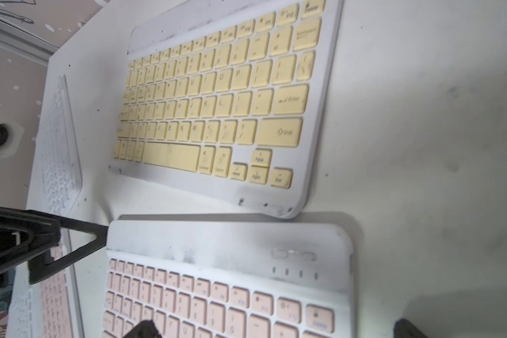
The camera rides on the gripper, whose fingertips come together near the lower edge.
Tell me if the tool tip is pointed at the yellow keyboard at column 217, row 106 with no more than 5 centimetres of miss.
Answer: nope
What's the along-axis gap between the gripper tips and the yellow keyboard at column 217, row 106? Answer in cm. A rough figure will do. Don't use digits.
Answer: twelve centimetres
